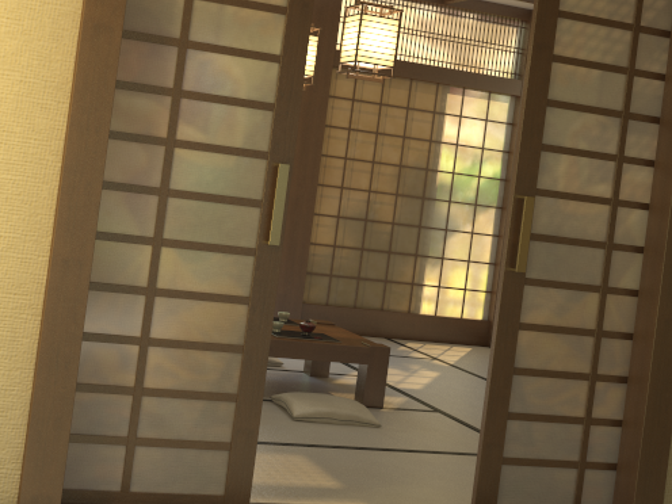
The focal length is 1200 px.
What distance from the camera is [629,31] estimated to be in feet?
16.2

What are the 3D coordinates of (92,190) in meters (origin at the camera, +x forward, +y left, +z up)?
(4.02, 0.82, 0.21)

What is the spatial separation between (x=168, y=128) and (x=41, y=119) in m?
0.49

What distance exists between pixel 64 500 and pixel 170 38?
1.68 metres

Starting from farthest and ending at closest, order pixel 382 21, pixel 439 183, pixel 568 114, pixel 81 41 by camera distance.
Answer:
pixel 439 183 > pixel 382 21 > pixel 568 114 > pixel 81 41

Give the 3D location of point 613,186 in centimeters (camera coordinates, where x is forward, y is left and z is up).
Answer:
(498, -113, 27)

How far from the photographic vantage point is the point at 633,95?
4.98 m

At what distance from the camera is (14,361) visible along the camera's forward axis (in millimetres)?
4040

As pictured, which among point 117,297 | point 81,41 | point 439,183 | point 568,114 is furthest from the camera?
point 439,183

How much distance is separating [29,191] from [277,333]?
307cm

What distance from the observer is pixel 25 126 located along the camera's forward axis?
3.97m

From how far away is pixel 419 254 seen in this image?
34.4 feet

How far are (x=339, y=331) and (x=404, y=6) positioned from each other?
3793mm

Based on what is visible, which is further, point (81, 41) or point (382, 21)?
point (382, 21)

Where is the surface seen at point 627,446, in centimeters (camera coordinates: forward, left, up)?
(501, -118, -78)

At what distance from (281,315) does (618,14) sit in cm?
332

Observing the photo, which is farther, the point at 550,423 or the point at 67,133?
the point at 550,423

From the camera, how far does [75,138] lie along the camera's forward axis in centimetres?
399

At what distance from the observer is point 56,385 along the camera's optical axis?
4048mm

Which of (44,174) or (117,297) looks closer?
(44,174)

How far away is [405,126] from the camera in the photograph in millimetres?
10324

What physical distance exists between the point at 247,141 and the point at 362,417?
95.0 inches

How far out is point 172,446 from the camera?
4.40 metres
